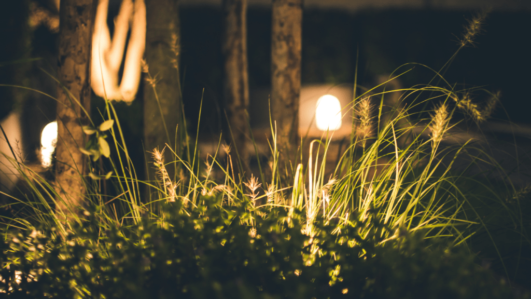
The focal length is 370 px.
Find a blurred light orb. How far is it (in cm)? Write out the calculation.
Position in the image: (48, 143)
Opposite edges: (44, 166), (52, 121)
Size in the image = sqrt((52 - 44)^2 + (166 - 121)^2) = 46 px
Actual size ≈ 26.0 cm
Distance = focal length * actual size / size in the image = 370 * 26.0 / 46 = 209.1 cm
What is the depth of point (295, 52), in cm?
164.0
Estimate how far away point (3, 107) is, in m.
2.67
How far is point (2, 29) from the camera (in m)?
2.60
